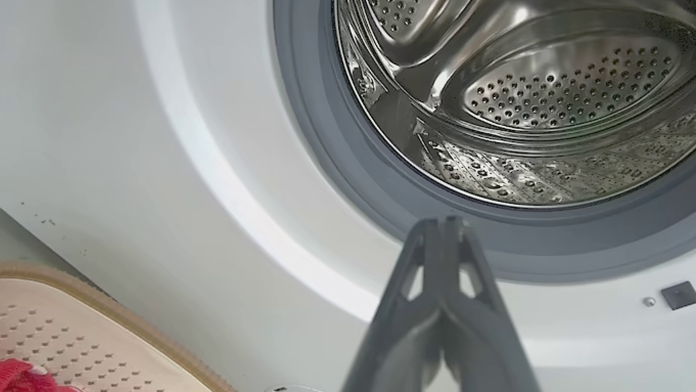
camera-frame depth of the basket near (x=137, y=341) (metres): 0.421
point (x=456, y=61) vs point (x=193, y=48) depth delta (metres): 0.330
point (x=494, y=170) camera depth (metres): 0.697
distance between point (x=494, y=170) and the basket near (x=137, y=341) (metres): 0.479
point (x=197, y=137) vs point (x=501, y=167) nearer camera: point (x=197, y=137)
